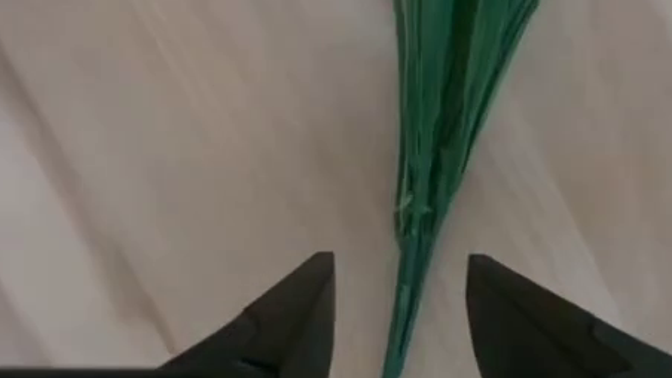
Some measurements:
Question: i need the depth for the red flower stem at (x=454, y=94)
I need it in cm. Format: JSON
Answer: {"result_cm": 14.4}

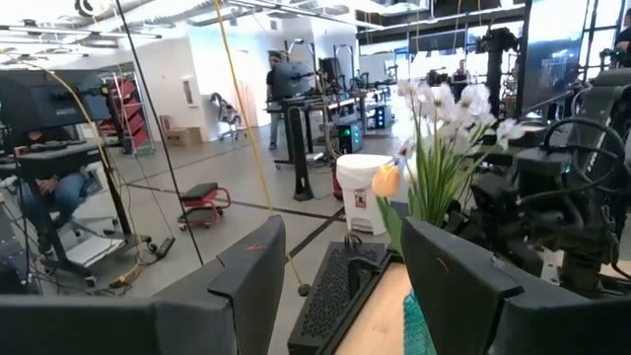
Question: i need the depth for the point at (x=33, y=229)
I need it in cm. Format: JSON
Answer: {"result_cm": 250.3}

